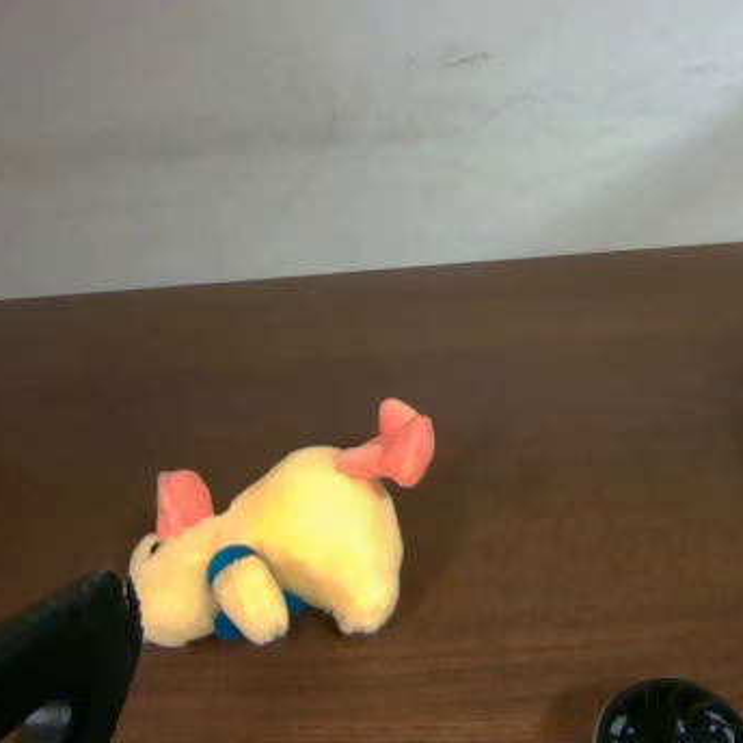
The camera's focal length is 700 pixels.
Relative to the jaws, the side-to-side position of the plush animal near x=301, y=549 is 7.0cm left.
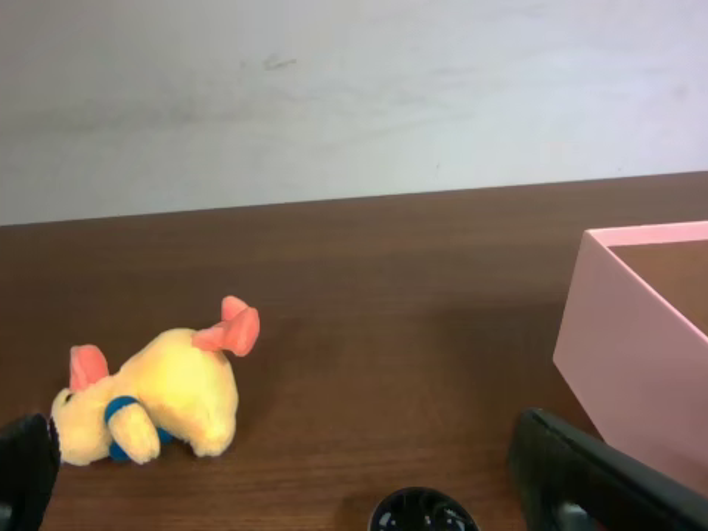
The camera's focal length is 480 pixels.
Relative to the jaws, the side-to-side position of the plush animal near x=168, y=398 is 6.9cm left.
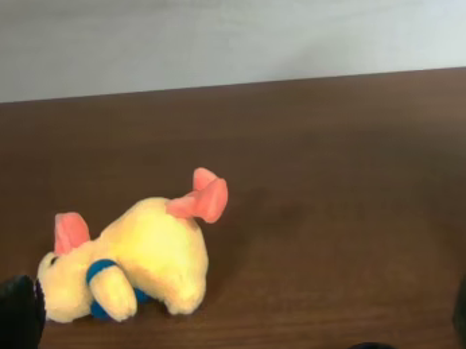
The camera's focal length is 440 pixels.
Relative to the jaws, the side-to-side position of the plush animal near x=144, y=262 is 7.0cm left.
